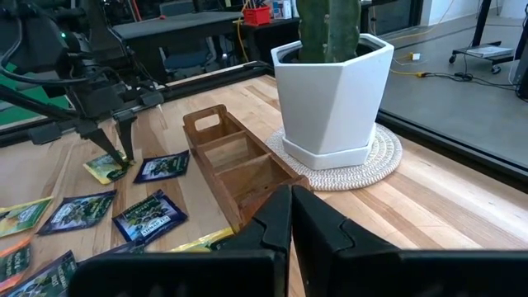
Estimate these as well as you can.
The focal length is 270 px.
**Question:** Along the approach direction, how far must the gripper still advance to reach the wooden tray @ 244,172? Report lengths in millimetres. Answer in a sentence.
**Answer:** Measured along the approach axis, the fingertips are short of the wooden tray @ 244,172 by 182 millimetres.

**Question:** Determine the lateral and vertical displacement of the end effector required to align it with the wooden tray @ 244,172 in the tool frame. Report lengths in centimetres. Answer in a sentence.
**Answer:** The in-plane displacement from the gripper axis to the wooden tray @ 244,172 amounts to 4.0 centimetres left and 7.6 centimetres down.

